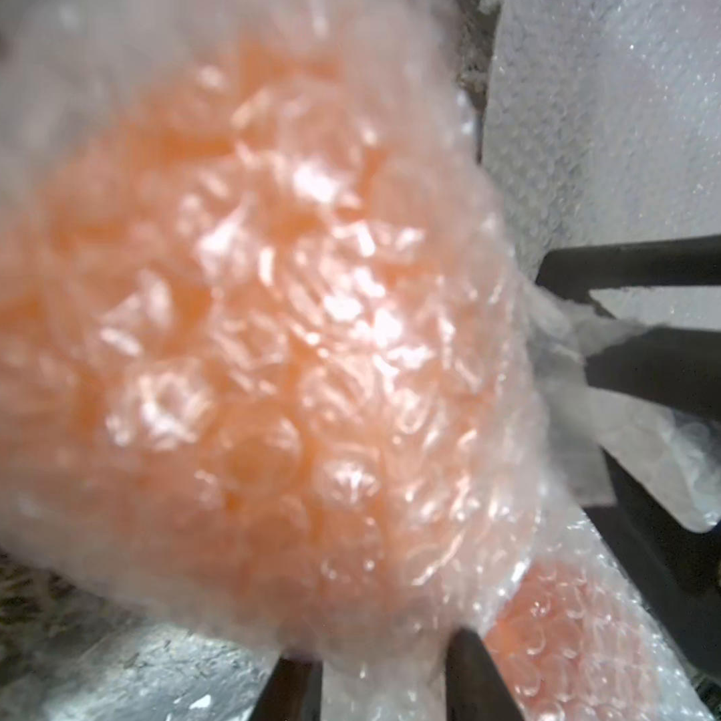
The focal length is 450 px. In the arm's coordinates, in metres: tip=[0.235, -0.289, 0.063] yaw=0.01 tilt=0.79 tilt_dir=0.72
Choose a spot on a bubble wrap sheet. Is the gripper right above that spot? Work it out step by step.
Bubble wrap sheet: at (642, 120)
Where the gripper would land: (278, 577)
Offset right in the picture ≈ 0.209 m
Offset up in the picture ≈ 0.195 m
Picture right, in the arm's axes = (cos(yaw), sin(yaw)) = (cos(0.01), sin(0.01)) = (1.000, 0.010)
Picture up, in the arm's axes = (-sin(yaw), cos(yaw)) = (-0.010, 1.000)
Move = offset right × picture right + offset up × picture up = 0.209 × (1.000, 0.010) + 0.195 × (-0.010, 1.000) = (0.207, 0.197) m
Target = tip + move = (0.235, -0.289) + (0.207, 0.197) = (0.442, -0.092) m
Distance to move = √(0.207² + 0.197²) = 0.286 m
Lined up (within 0.02 m)? 0.286 ≥ 0.02, so no
